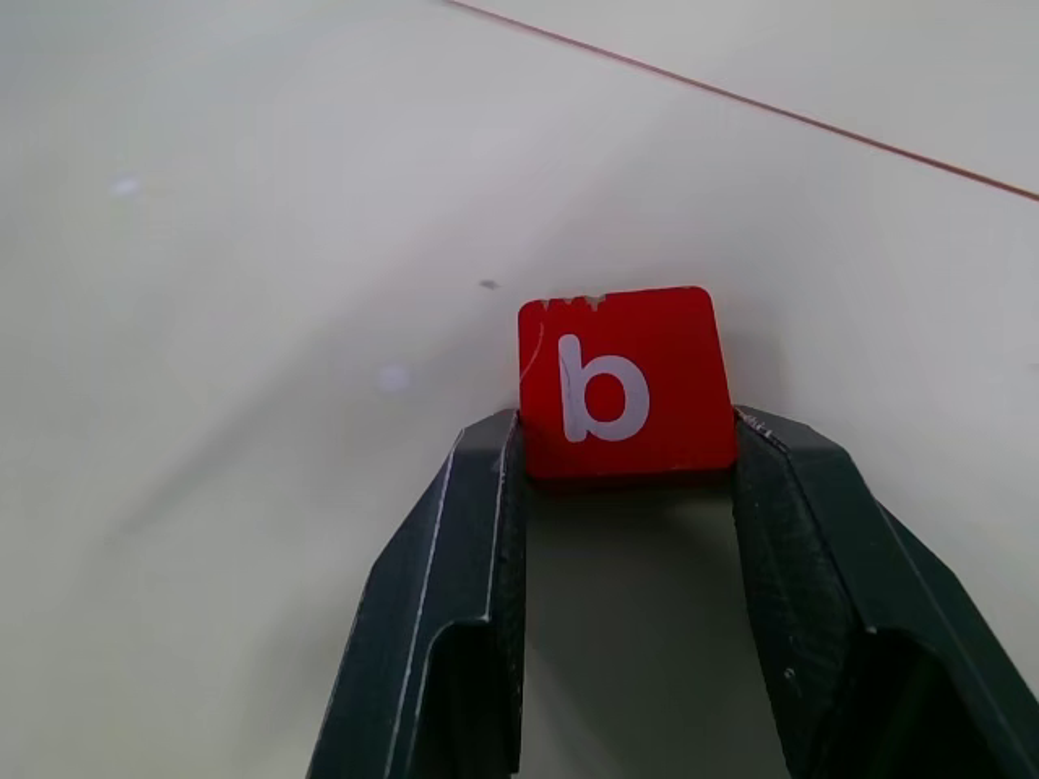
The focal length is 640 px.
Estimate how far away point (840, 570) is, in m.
0.062
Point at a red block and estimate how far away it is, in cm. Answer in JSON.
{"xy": [622, 369], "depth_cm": 9.8}
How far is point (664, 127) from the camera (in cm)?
13.9
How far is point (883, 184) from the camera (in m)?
0.123
